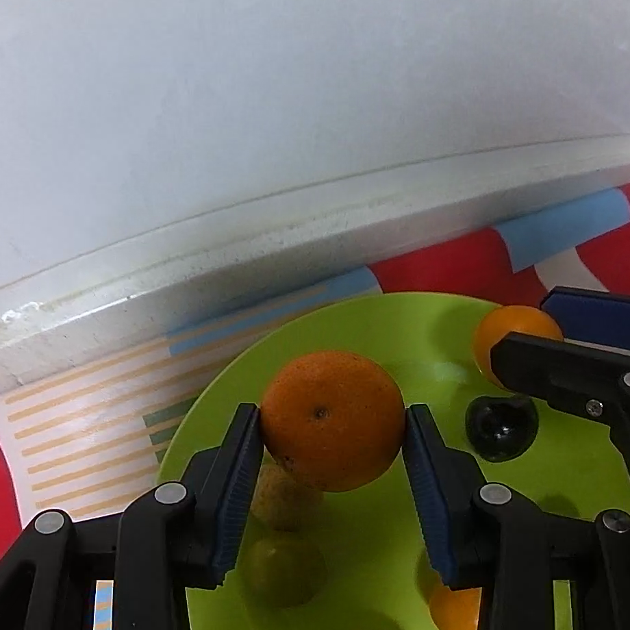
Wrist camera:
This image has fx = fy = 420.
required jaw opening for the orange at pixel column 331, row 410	4 centimetres
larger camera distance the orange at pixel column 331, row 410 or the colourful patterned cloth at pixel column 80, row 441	The colourful patterned cloth
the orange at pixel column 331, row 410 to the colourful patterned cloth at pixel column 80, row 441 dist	13 centimetres
